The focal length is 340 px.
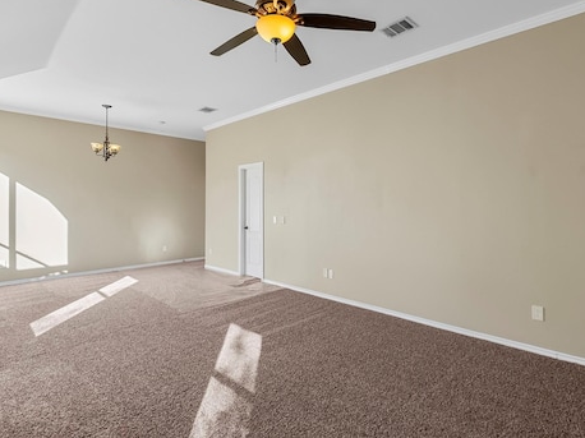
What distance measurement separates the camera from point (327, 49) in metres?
3.62

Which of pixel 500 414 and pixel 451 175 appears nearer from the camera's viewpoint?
pixel 500 414

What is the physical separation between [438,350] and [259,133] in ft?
14.8

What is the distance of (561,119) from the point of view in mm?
2867

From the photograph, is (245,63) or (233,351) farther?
(245,63)

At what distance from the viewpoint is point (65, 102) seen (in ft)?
18.8

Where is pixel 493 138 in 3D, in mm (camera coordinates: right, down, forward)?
(2037, -822, 3276)

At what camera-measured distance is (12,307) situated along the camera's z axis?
4823 mm

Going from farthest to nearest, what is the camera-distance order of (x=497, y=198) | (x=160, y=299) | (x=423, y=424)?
1. (x=160, y=299)
2. (x=497, y=198)
3. (x=423, y=424)

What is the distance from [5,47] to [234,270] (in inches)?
188

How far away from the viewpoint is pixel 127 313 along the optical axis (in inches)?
177

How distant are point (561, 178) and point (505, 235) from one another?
2.31 ft

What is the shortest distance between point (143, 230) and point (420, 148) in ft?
20.8

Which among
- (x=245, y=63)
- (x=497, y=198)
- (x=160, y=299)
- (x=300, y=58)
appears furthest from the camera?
(x=160, y=299)

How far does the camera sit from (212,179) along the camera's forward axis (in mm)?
7379

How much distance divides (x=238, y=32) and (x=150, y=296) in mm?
3975

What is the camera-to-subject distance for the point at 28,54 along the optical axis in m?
3.71

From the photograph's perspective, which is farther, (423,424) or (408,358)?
(408,358)

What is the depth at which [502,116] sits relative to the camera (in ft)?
10.5

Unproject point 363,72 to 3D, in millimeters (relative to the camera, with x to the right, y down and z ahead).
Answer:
(948, -1959, 4302)

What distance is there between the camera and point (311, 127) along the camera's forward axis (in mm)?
5165

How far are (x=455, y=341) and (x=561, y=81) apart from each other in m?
2.65

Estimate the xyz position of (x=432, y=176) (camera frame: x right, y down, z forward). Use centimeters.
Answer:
(161, -49, 376)
